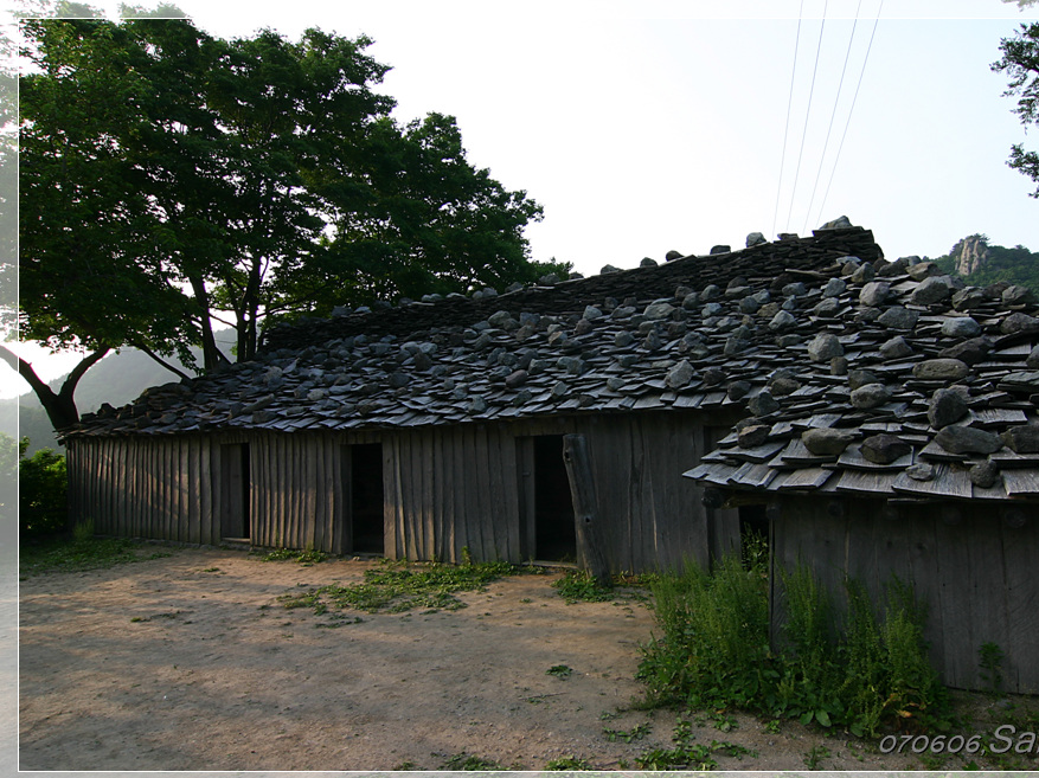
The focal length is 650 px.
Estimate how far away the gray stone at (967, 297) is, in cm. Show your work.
Endpoints: (951, 301), (983, 294)
Actual size ≈ 35.4 cm
Size in the image = √((983 − 951)² + (301 − 294)²) = 33 px
Depth = focal length × actual size / size in the image = 650 × 35.4 / 33 = 697.3 cm
